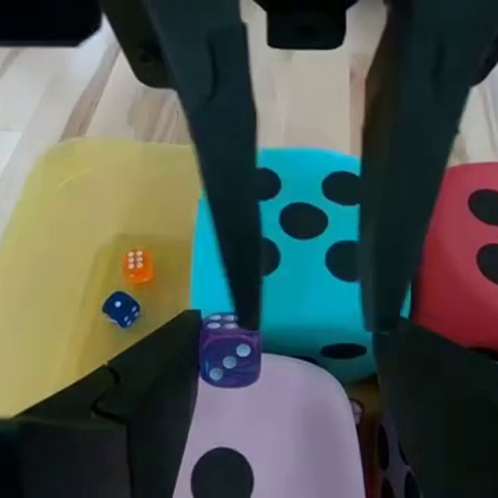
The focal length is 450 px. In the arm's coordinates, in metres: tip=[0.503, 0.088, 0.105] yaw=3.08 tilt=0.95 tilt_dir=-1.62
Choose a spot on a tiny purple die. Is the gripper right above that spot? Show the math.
Tiny purple die: at (227, 343)
Going straight down, the gripper lands at: (282, 372)
Error right in the image ≈ -0.015 m
Error up in the image ≈ -0.006 m (measured parallel to the ground, though from here the point appears above the landing spot)
Image right, in the arm's axes = (cos(yaw), sin(yaw)) = (cos(3.08), sin(3.08)) = (-0.998, 0.062)
Image up, in the arm's axes = (-sin(yaw), cos(yaw)) = (-0.062, -0.998)
Move = error right · image right + error up · image up = -0.015 · (-0.998, 0.062) + (-0.006) · (-0.062, -0.998) = (0.015, 0.005) m
Goal = tip + move = (0.503, 0.088) + (0.015, 0.005) = (0.518, 0.093) m
Length of the move = √(0.015² + 0.005²) = 0.016 m
Lined up (within 0.02 m)? 0.016 < 0.02, so yes
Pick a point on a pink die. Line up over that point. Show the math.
Pink die: at (274, 440)
Going straight down, the gripper lands at: (282, 372)
Error right in the image ≈ -0.004 m
Error up in the image ≈ -0.019 m
Image right, in the arm's axes = (cos(yaw), sin(yaw)) = (cos(3.08), sin(3.08)) = (-0.998, 0.062)
Image up, in the arm's axes = (-sin(yaw), cos(yaw)) = (-0.062, -0.998)
Move = error right · image right + error up · image up = -0.004 · (-0.998, 0.062) + (-0.019) · (-0.062, -0.998) = (0.005, 0.019) m
Goal = tip + move = (0.503, 0.088) + (0.005, 0.019) = (0.508, 0.107) m
Length of the move = √(0.005² + 0.019²) = 0.01965 m
Lined up before the move (within 0.02 m)? 0.01965 < 0.02, so yes
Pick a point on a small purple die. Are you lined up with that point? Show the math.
Small purple die: at (121, 305)
Going straight down, the gripper lands at: (282, 372)
Error right in the image ≈ -0.075 m
Error up in the image ≈ 0.057 m
Image right, in the arm's axes = (cos(yaw), sin(yaw)) = (cos(3.08), sin(3.08)) = (-0.998, 0.062)
Image up, in the arm's axes = (-sin(yaw), cos(yaw)) = (-0.062, -0.998)
Move = error right · image right + error up · image up = -0.075 · (-0.998, 0.062) + 0.057 · (-0.062, -0.998) = (0.071, -0.062) m
Goal = tip + move = (0.503, 0.088) + (0.071, -0.062) = (0.574, 0.026) m
Length of the move = √(0.071² + (-0.062)²) = 0.094 m
Lined up (within 0.02 m)? 0.094 ≥ 0.02, so no
